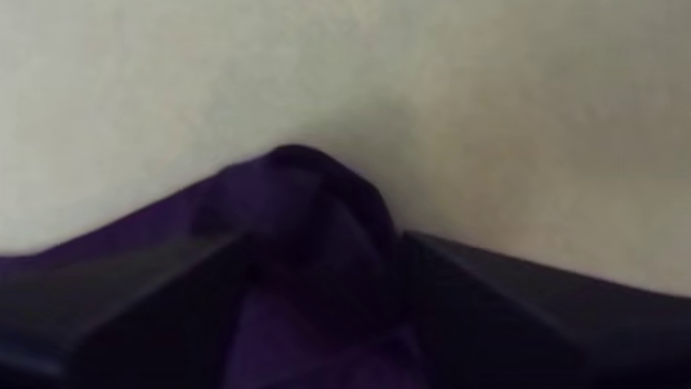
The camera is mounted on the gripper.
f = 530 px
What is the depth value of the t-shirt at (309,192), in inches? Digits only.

5.0

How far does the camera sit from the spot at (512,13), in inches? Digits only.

6.3

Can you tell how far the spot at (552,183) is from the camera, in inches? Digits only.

6.1

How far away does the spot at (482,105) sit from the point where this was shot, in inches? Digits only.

6.2

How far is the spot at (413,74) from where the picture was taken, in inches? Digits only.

6.3

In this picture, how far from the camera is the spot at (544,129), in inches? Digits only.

6.1

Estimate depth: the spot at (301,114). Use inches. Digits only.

6.4

